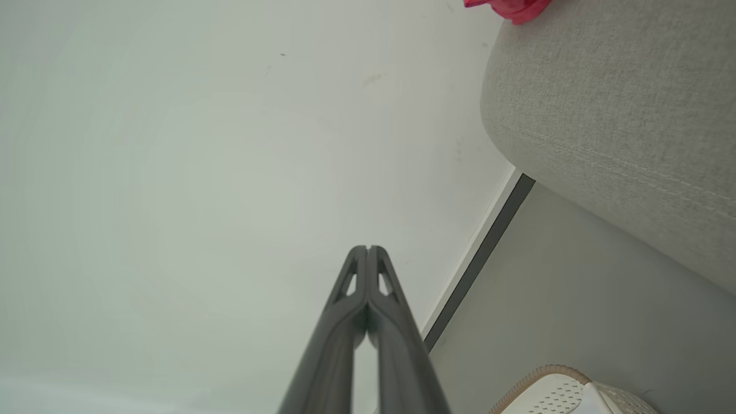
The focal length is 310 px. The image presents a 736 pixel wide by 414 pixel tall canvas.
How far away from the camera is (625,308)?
445 mm

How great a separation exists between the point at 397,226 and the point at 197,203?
0.437m

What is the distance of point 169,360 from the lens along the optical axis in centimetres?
78.9

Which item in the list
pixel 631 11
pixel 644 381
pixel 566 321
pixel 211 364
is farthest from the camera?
pixel 211 364

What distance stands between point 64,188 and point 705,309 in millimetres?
1098

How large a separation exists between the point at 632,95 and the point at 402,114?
46.7 cm

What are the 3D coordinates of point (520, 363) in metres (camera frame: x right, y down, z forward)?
(0.313, 0.321, 0.593)

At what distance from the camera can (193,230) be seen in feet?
2.202

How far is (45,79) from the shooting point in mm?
545

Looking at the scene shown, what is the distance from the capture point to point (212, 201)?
0.652 m

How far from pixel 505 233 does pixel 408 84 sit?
433mm

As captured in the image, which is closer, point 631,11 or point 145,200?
point 631,11

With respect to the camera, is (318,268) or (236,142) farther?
(318,268)

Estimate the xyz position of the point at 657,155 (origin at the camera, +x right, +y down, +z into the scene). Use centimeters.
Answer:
(16.4, -3.0, 16.9)

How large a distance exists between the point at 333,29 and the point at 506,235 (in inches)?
23.34

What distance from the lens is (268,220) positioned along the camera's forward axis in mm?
676

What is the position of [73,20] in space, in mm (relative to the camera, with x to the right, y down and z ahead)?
(-501, -319, 519)

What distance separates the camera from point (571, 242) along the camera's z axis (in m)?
0.578

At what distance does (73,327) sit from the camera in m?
0.727

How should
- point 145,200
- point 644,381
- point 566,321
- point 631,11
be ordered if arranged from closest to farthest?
point 631,11, point 644,381, point 566,321, point 145,200

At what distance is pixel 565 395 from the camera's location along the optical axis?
37.2 centimetres

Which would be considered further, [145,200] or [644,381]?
[145,200]

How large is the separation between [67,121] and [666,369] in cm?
106.0
